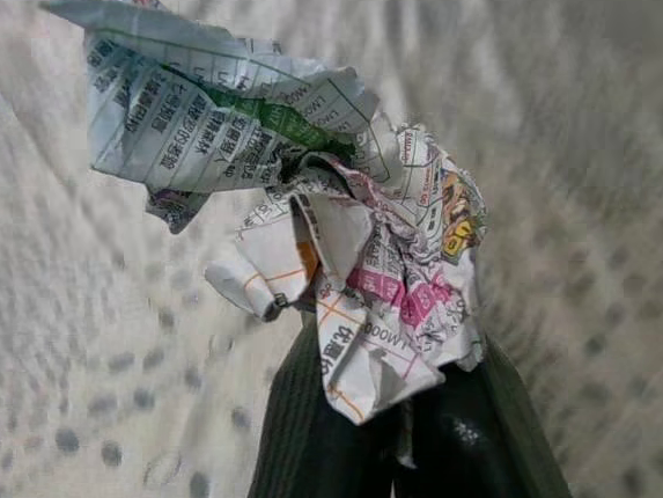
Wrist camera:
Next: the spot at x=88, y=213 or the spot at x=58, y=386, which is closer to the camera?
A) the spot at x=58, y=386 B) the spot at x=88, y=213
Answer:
A
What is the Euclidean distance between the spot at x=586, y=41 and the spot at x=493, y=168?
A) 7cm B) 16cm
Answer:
B
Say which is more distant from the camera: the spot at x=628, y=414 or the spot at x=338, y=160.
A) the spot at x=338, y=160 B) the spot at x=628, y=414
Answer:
B
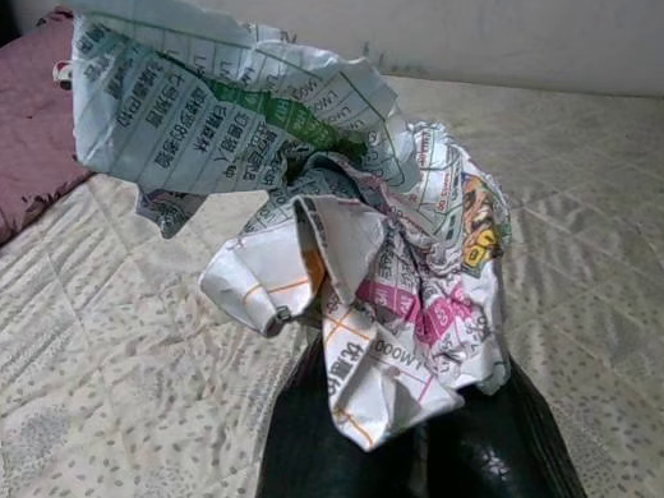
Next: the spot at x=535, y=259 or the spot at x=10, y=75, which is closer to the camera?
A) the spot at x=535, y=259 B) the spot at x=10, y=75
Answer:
A
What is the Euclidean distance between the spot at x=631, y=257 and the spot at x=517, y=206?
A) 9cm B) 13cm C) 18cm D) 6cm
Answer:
C
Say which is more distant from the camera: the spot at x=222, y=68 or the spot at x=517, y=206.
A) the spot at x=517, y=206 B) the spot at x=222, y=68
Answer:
A
